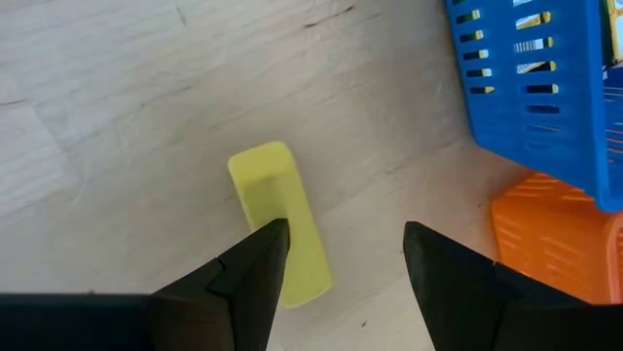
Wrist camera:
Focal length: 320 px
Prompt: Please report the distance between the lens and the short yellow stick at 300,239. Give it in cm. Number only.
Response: 11.2

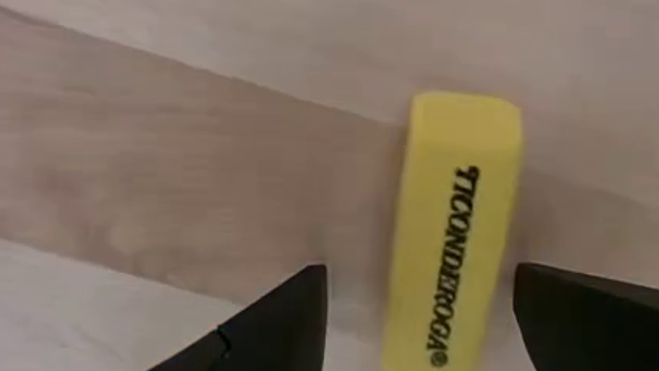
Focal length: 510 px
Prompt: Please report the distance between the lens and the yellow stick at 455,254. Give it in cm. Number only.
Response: 9.6

